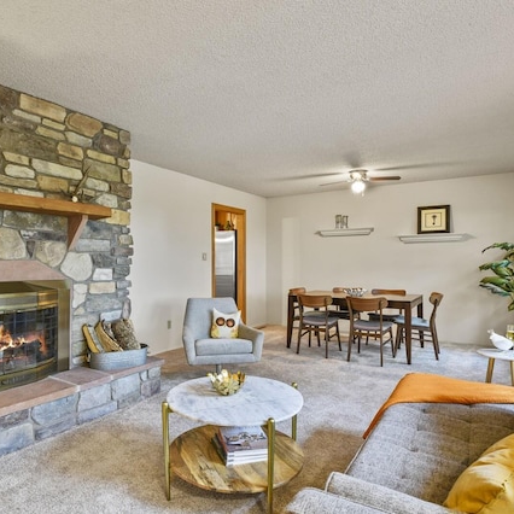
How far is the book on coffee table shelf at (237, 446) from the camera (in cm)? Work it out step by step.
Edges: (213, 441), (267, 441)
True size: about 28.7 cm
Size in pixels = 267 - 213 = 54 px
Focal length: about 410 px
Distance = focal length * true size / size in pixels = 410 * 28.7 / 54 = 217.9 cm
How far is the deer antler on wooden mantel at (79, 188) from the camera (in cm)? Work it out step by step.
Edges: (87, 169), (77, 202)
True size: about 28.0 cm
Size in pixels = sqrt((87 - 77)^2 + (202 - 169)^2) = 34 px
Distance = focal length * true size / size in pixels = 410 * 28.0 / 34 = 337.6 cm
